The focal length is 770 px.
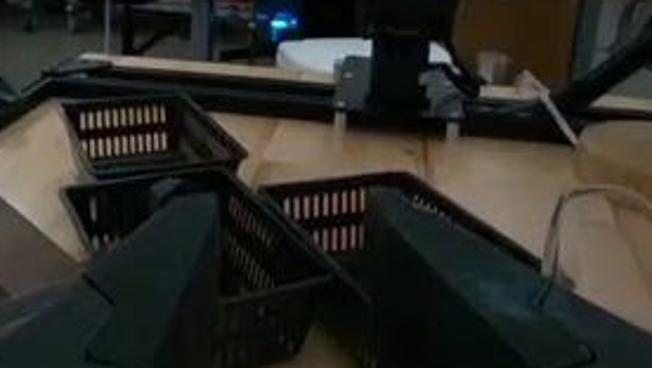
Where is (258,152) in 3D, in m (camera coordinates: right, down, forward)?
(-0.062, -0.029, 0.680)

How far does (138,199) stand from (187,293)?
41.3cm

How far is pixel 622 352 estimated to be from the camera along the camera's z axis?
6.7cm

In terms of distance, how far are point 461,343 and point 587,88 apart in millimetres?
736

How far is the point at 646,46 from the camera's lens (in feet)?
2.375

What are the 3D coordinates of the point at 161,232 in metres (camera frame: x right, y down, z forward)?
(-0.019, 0.006, 0.088)

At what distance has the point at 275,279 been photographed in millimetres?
454

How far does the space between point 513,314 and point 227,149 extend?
0.487 meters

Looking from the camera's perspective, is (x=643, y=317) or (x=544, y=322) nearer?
(x=544, y=322)

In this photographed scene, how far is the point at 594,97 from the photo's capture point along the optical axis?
76.8 centimetres

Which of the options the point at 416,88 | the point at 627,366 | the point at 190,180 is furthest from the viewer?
the point at 416,88

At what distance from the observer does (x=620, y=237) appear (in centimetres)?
59.0

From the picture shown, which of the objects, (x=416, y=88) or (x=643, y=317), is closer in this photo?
(x=643, y=317)

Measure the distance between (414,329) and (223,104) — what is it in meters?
0.707

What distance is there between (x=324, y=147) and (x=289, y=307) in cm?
33.2

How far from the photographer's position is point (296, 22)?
3.183 meters

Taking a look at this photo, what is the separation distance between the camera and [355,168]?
0.664m

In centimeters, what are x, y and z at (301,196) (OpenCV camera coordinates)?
(-1.8, 0.7, 49.4)

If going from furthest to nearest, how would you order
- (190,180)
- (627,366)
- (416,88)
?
(416,88) → (190,180) → (627,366)

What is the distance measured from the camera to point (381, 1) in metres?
0.706

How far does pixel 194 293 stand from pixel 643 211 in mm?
605

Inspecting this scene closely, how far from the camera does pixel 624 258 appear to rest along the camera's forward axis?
559 mm

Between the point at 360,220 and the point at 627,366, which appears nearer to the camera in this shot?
the point at 627,366
